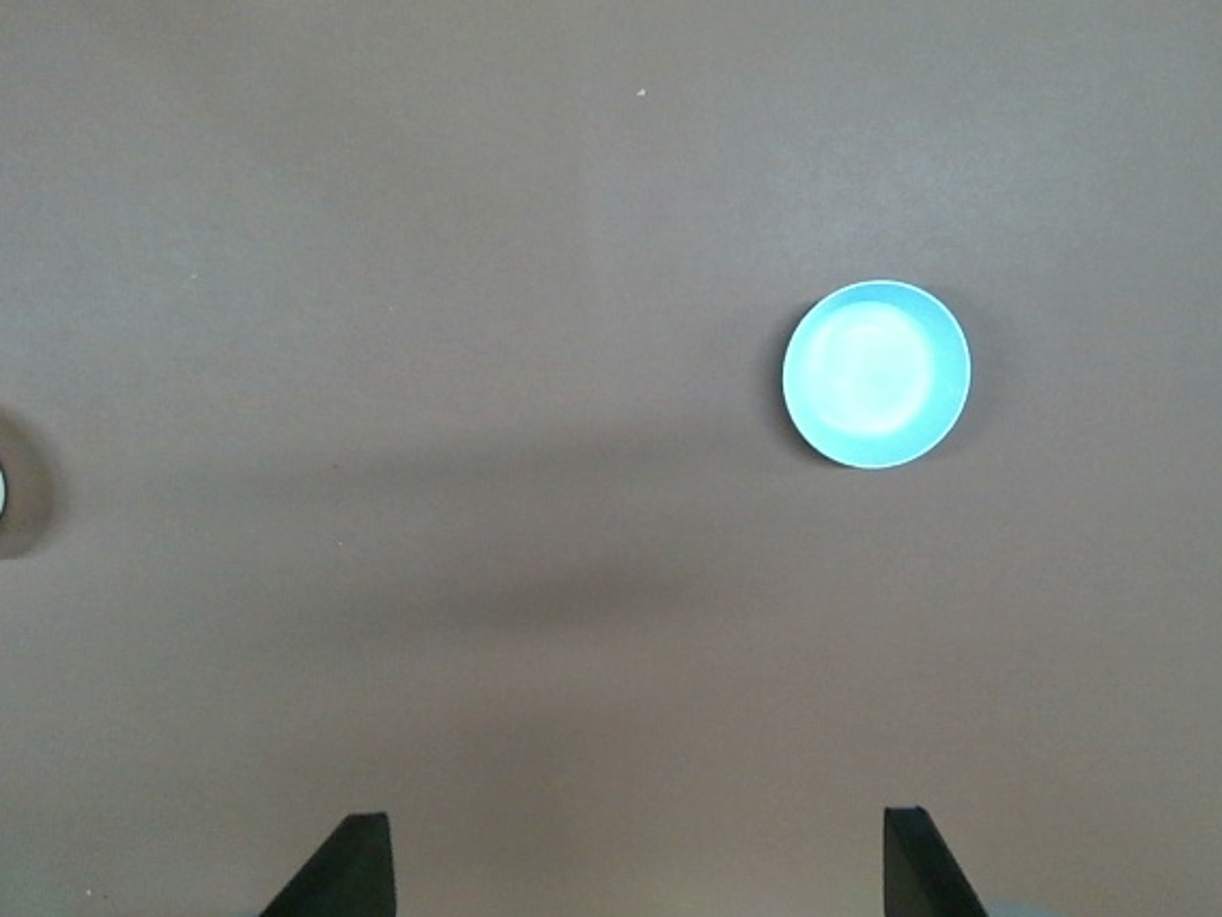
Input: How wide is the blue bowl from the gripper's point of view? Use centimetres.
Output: 12.2 cm.
